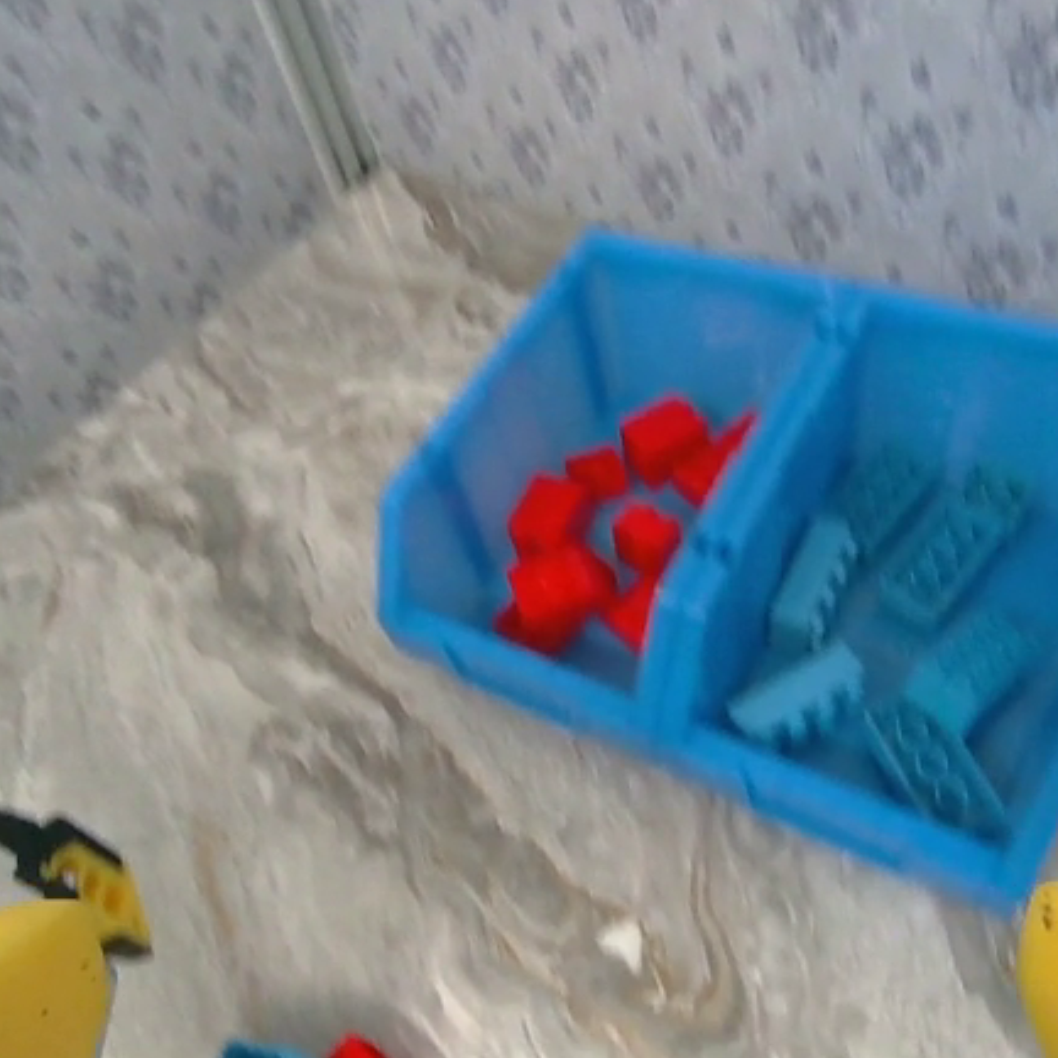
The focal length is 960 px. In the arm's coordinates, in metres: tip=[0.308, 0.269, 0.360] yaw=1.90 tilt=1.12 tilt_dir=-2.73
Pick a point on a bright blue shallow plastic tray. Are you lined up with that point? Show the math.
Bright blue shallow plastic tray: at (500, 601)
Where the gripper would land if it went straight down: below the picture
Offset right in the picture ≈ -0.085 m
Offset up in the picture ≈ 0.286 m
Picture right, in the arm's axes = (cos(yaw), sin(yaw)) = (cos(1.90), sin(1.90)) = (-0.323, 0.946)
Picture up, in the arm's axes = (-sin(yaw), cos(yaw)) = (-0.946, -0.323)
Move = offset right × picture right + offset up × picture up = -0.085 × (-0.323, 0.946) + 0.286 × (-0.946, -0.323) = (-0.243, -0.173) m
Goal = tip + move = (0.308, 0.269) + (-0.243, -0.173) = (0.065, 0.096) m
Length of the move = √((-0.243)² + (-0.173)²) = 0.298 m
Lined up (within 0.02 m)? 0.298 ≥ 0.02, so no
